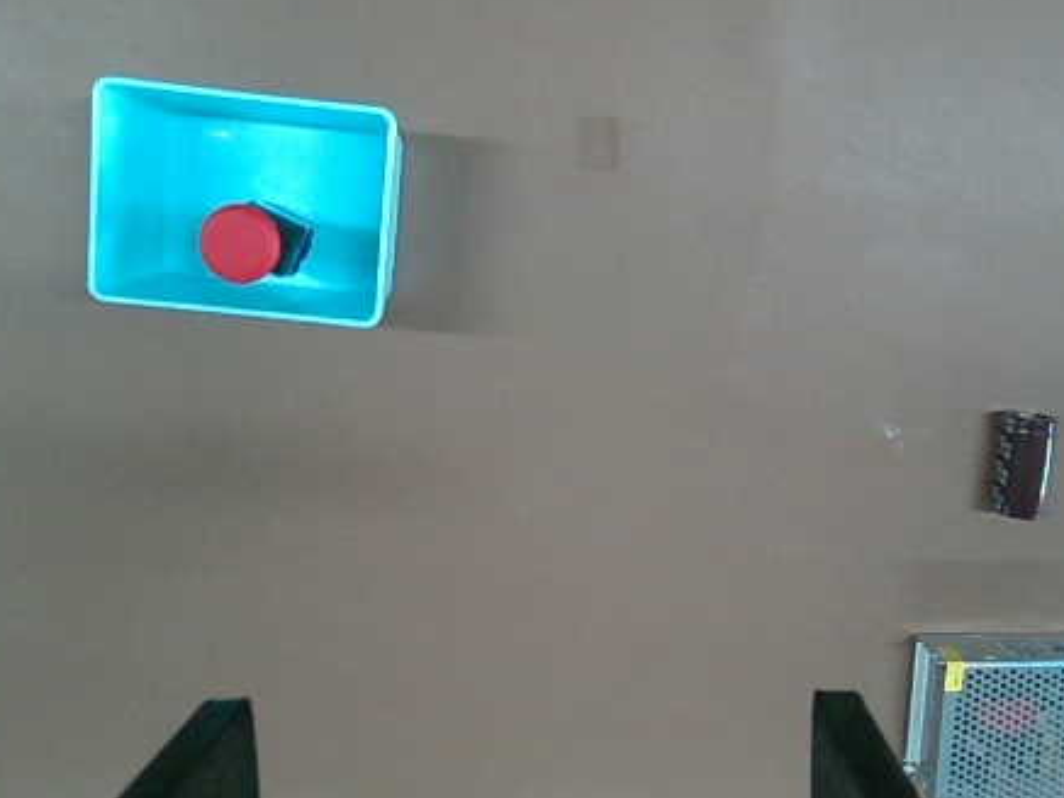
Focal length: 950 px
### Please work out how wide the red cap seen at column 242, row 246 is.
Approx. 3.8 cm

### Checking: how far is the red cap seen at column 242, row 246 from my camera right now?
Approx. 45.3 cm

